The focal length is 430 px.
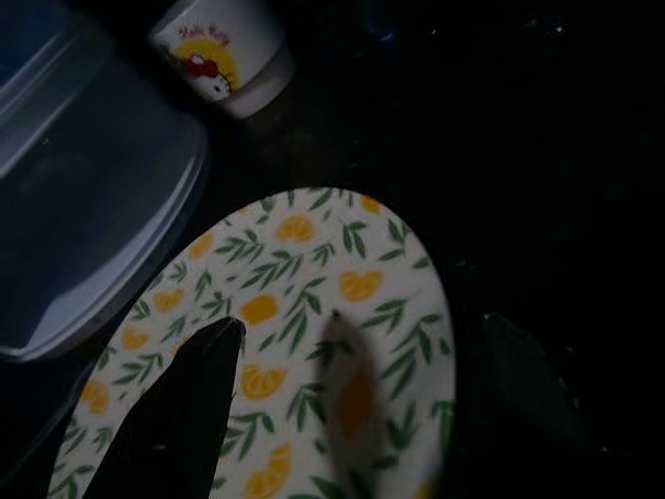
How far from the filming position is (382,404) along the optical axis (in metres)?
0.133

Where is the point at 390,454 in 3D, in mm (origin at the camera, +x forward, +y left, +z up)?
(123, -17, -61)

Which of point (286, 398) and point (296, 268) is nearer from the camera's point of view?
point (286, 398)

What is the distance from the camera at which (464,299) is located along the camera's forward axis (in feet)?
0.469

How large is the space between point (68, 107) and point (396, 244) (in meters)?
0.202

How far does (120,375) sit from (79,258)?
0.381ft

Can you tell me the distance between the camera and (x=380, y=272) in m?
0.162

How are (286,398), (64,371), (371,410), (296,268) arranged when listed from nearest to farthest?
1. (371,410)
2. (286,398)
3. (296,268)
4. (64,371)

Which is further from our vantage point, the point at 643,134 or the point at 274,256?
the point at 274,256

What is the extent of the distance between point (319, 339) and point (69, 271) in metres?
0.229

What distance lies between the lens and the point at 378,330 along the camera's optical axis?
14.9cm

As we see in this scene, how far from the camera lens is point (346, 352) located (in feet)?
0.500

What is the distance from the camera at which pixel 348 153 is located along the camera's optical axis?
22.8 cm

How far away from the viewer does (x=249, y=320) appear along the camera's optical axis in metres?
0.192

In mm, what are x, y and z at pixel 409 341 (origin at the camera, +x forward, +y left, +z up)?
(139, -25, -31)

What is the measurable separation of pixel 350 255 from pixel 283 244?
4.5 centimetres

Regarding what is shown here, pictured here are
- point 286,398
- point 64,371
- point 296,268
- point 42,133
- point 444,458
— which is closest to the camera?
point 444,458

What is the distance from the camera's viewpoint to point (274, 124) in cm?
29.7

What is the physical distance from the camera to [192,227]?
0.922 ft

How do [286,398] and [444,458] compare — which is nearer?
[444,458]

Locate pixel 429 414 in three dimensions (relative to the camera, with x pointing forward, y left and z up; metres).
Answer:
(0.123, -0.028, -0.049)

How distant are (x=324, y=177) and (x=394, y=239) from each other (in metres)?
0.079

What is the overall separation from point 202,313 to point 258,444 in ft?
0.278
